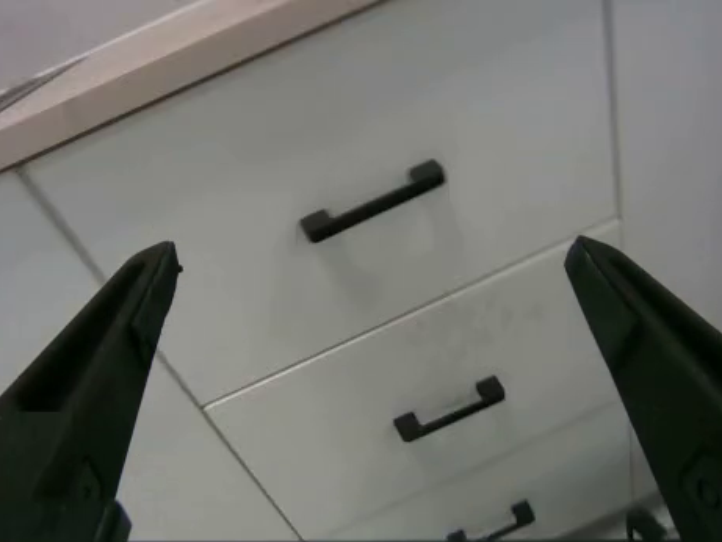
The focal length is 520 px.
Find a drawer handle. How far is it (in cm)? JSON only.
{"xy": [375, 205], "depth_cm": 31.8}
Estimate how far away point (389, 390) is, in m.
0.41
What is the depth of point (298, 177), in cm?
30.6
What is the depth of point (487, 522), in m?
0.54
